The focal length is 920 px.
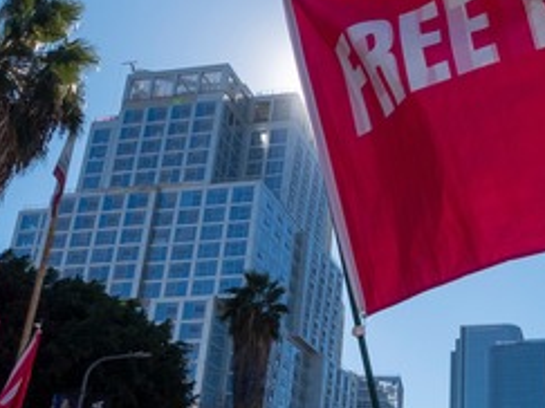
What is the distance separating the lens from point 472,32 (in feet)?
13.3

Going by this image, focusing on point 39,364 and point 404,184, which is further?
point 39,364

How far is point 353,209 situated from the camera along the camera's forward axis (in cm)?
407

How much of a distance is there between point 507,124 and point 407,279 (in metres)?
0.81

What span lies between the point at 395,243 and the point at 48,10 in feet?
75.8

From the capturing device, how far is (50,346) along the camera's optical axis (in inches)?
1396

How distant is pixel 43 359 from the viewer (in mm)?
35461

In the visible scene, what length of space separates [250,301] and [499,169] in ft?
140

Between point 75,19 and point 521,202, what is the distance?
77.2ft

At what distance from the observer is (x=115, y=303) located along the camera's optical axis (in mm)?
39182

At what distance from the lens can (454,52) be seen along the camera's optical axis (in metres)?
4.07

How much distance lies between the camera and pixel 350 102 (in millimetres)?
4251

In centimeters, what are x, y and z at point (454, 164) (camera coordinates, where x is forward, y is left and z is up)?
(397, -80, 17)

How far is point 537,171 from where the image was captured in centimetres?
383

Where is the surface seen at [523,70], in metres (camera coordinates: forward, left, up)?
(3.93, -1.10, 0.59)

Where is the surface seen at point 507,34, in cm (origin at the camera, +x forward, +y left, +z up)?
(399, -105, 76)

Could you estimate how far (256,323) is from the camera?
150 ft

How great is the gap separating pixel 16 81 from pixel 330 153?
22.0 meters

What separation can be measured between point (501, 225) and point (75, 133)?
22338mm
